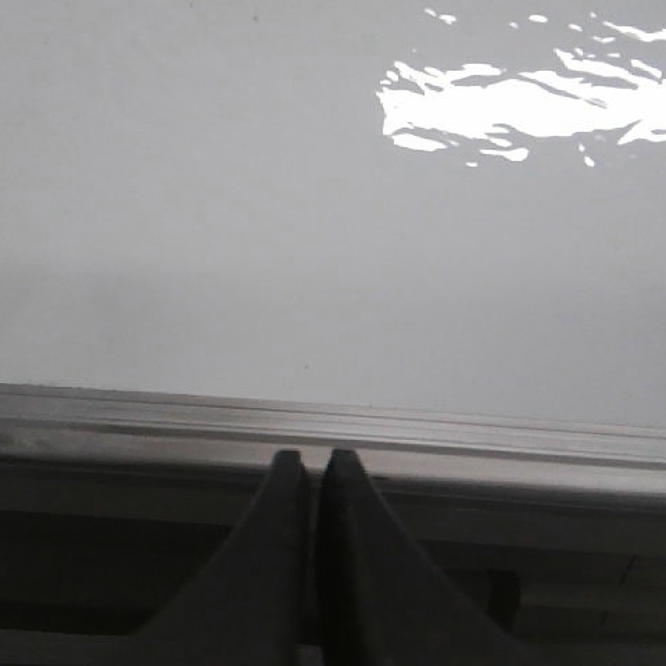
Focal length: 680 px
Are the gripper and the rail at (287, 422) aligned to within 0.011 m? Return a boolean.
false
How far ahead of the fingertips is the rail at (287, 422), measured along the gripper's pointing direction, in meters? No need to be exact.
around 0.07 m
